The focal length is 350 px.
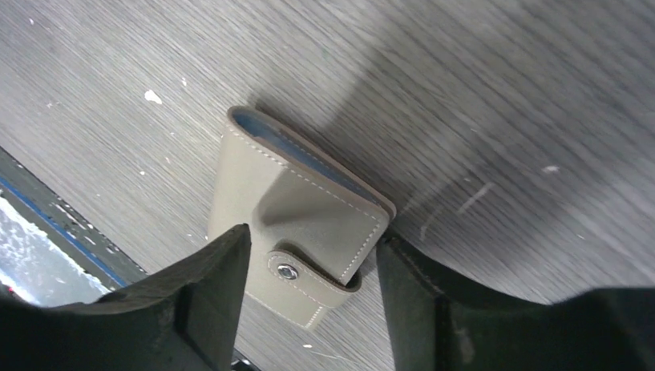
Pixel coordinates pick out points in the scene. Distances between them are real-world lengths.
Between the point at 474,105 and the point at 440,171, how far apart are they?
0.026m

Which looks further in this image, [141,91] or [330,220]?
[141,91]

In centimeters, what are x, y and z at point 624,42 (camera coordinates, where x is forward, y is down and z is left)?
(8.3, -3.4, -7.0)

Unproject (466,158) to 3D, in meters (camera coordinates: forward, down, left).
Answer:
(0.116, -0.009, -0.046)

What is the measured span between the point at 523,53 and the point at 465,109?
0.021 metres

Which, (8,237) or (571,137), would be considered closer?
(571,137)

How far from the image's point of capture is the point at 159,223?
9.37 inches

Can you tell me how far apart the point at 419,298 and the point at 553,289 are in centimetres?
7.5

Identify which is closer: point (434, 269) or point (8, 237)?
point (434, 269)

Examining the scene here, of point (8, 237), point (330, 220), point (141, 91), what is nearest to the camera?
point (330, 220)

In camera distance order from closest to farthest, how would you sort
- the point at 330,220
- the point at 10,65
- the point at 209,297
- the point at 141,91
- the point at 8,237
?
the point at 209,297, the point at 330,220, the point at 141,91, the point at 10,65, the point at 8,237

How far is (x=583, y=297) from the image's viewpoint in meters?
0.039

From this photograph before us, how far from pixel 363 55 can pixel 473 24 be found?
33mm

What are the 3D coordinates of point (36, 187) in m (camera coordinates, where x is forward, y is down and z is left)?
(0.312, 0.002, 0.270)

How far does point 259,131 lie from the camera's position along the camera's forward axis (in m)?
0.131

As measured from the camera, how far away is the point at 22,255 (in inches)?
18.47

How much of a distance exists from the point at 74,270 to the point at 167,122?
1.074 feet

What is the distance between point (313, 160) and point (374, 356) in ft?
0.458

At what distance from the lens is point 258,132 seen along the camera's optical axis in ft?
0.426

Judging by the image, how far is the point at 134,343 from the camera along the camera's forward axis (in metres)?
0.055

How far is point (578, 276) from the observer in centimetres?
12.0

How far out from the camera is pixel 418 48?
0.104m

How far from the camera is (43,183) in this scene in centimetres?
29.9
